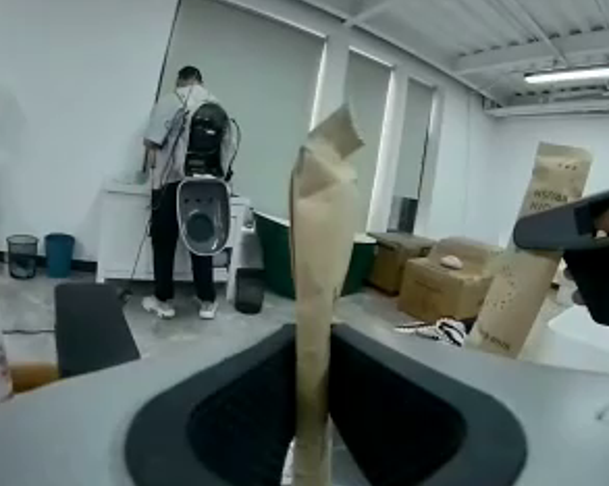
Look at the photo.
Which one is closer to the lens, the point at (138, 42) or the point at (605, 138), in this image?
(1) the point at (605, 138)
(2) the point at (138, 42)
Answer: (2)
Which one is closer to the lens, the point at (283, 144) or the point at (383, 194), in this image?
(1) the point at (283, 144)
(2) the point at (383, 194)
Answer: (1)
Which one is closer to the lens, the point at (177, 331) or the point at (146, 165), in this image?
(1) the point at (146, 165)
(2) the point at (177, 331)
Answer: (2)
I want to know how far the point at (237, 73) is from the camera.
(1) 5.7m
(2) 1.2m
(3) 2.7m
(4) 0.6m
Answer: (3)
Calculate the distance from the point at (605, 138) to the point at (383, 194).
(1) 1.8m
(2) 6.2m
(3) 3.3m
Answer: (3)
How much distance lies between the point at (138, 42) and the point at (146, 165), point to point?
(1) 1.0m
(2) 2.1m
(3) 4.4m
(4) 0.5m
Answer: (1)
